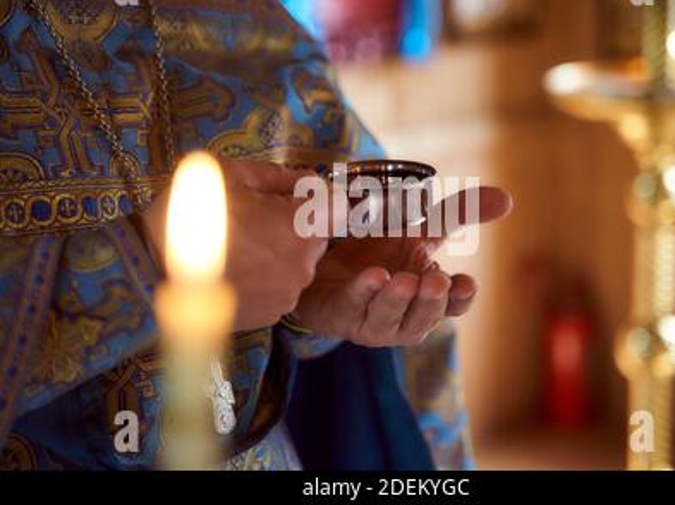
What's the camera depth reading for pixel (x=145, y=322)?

~4.6 feet

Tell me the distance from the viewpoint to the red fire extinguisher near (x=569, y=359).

~15.2 feet

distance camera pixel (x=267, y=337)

~5.2 feet

